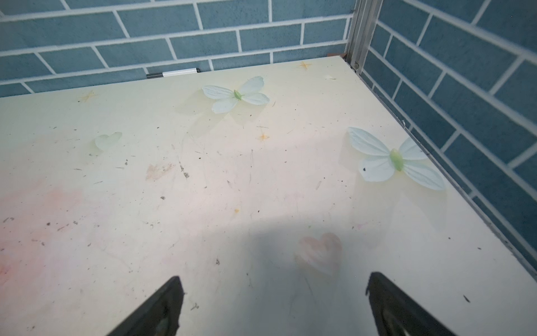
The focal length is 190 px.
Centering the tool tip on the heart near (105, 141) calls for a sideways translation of 9 inches left.
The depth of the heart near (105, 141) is 10 inches.
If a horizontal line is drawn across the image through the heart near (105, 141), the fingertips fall below it.
